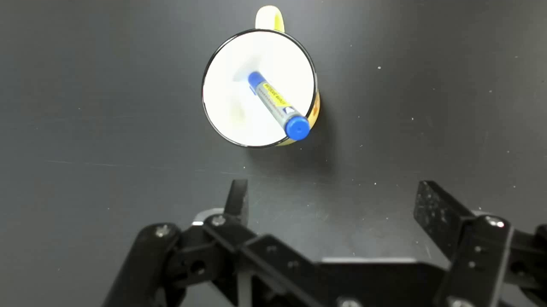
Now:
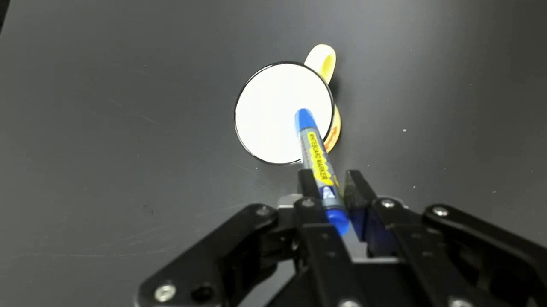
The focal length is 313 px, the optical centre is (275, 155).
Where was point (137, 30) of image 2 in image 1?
[56, 76]
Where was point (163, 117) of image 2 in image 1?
[121, 156]
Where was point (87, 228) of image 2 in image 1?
out of view
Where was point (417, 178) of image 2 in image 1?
[412, 109]
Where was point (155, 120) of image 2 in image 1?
[114, 162]
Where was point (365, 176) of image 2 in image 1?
[361, 129]
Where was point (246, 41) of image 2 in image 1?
[182, 42]
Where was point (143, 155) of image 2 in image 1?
[115, 206]
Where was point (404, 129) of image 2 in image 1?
[380, 67]
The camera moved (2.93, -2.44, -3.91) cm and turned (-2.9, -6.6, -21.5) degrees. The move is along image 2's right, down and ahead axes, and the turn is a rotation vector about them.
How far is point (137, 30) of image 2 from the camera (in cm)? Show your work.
Match in image 1: (56, 76)
Lens distortion: small
With the camera's turn undone = (56, 76) rotated by (2.9, 6.6, 21.5) degrees = (145, -1)
Disparity in y = -1 - 30 = -31 px
Pixels from centre = -1 - 155 = -156 px
Depth = (focal length * move down - pixels from centre * move ahead) / disparity = (313 * (-2.44) - (-156) * (-3.91)) / (-31) = (-763.72 - 609.96) / (-31) = -1373.68 / (-31) = 44.3 cm
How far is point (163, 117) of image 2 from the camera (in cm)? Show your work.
Match in image 1: (121, 156)
Lens distortion: small
With the camera's turn undone = (121, 156) rotated by (2.9, 6.6, 21.5) degrees = (175, 93)
Disparity in y = 93 - 117 = -24 px
Pixels from centre = 93 - 155 = -62 px
Depth = (focal length * move down - pixels from centre * move ahead) / disparity = (313 * (-2.44) - (-62) * (-3.91)) / (-24) = (-763.72 - 242.42) / (-24) = -1006.14 / (-24) = 41.9 cm
